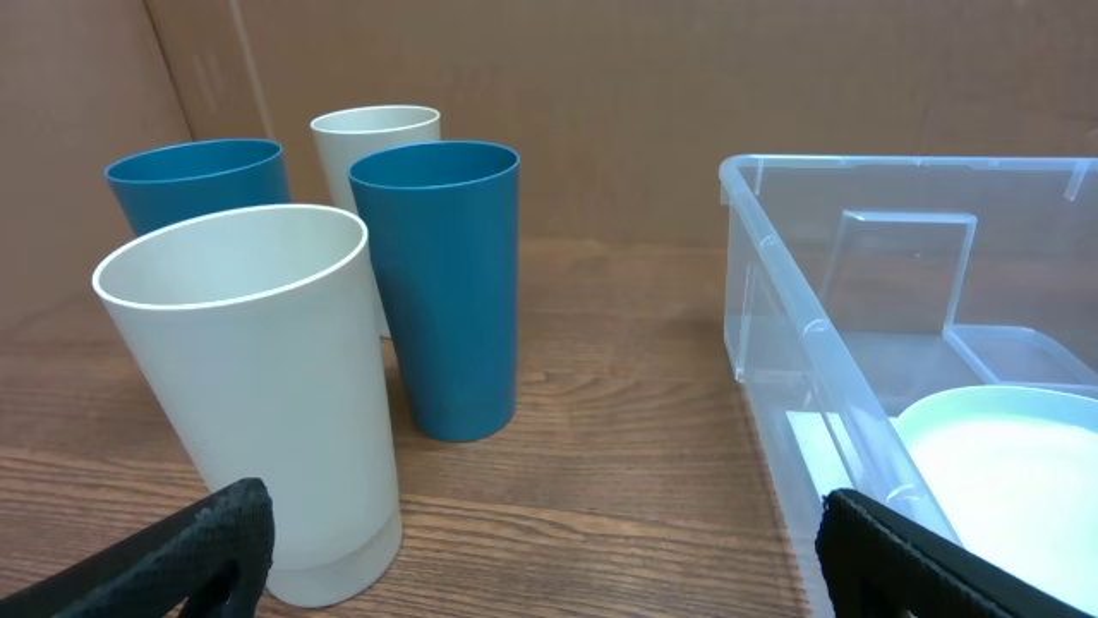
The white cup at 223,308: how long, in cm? 17.5 centimeters
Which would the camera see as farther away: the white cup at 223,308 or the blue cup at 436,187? the blue cup
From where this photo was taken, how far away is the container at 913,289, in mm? 417 millimeters
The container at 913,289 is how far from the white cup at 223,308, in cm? 44.8 centimeters
